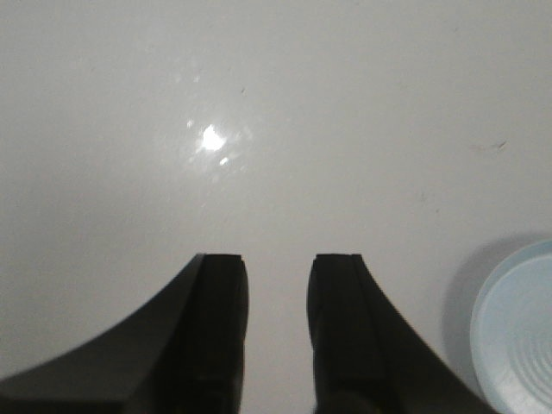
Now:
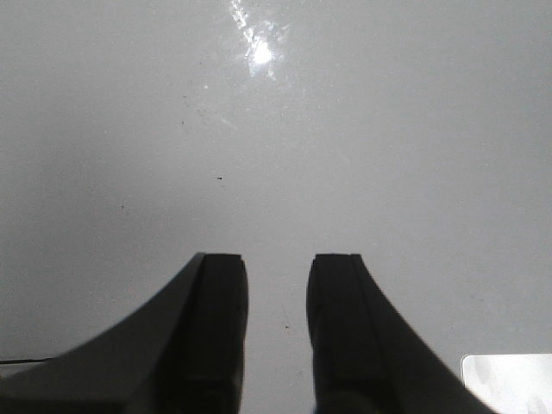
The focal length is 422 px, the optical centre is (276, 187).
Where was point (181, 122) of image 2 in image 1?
out of view
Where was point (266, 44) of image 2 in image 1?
hidden
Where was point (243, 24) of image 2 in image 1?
hidden
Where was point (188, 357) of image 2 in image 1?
on the gripper
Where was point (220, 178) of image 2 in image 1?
out of view
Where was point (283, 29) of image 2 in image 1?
hidden
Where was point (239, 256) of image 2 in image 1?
on the gripper
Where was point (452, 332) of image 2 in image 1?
out of view
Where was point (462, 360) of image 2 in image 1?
out of view
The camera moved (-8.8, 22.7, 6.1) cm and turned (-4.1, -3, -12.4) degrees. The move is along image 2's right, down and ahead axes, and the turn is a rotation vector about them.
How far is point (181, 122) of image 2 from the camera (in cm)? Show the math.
Same point in image 1: out of view, so can't triangulate
Depth by eye ≈ 32.1 cm
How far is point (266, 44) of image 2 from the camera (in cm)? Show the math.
Same point in image 1: hidden, so can't triangulate
Depth by eye ≈ 32.9 cm
